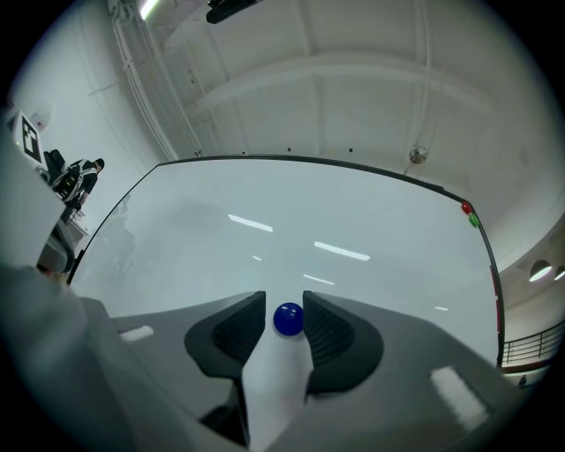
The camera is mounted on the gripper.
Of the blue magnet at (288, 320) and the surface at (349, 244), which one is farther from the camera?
surface at (349, 244)
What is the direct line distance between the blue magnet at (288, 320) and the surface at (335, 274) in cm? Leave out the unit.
6.6
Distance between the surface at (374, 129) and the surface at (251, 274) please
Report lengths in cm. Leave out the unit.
240.1
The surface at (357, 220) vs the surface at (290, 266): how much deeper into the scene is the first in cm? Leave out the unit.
2.4
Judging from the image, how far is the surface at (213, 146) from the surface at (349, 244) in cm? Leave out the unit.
354.0
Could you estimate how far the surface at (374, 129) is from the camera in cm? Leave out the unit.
146.7
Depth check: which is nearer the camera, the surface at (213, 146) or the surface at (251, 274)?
surface at (251, 274)
